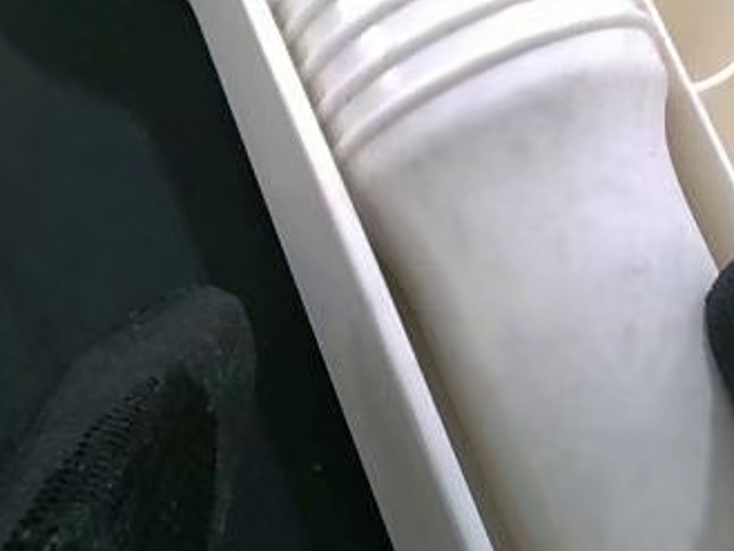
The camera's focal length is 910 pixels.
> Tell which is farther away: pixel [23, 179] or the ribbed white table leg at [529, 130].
pixel [23, 179]
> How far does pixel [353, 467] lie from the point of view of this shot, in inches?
roughly 4.8 in
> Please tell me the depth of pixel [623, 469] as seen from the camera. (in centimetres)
roughly 9.7 cm
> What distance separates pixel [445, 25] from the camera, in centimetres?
roughly 9.9 cm
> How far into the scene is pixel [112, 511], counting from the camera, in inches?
roughly 2.7 in
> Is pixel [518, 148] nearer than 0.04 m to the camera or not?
no
